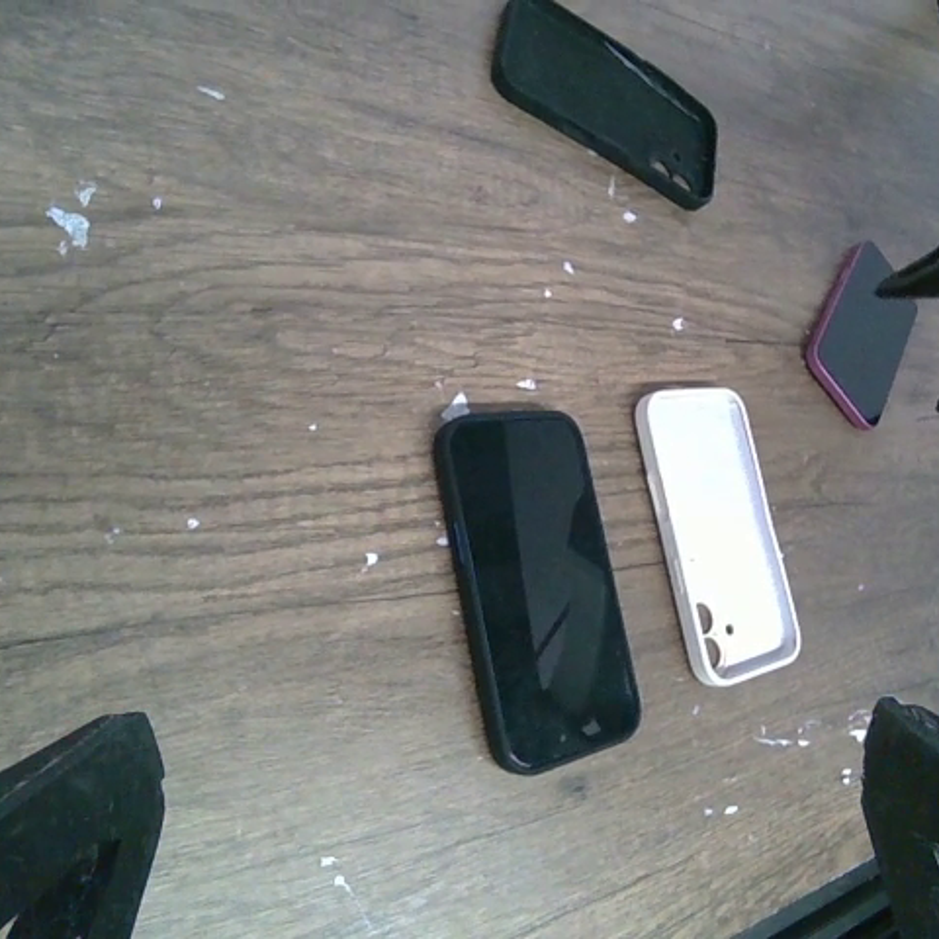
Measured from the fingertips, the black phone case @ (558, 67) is 0.417 metres away.
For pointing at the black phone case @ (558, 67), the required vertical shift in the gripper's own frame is up.
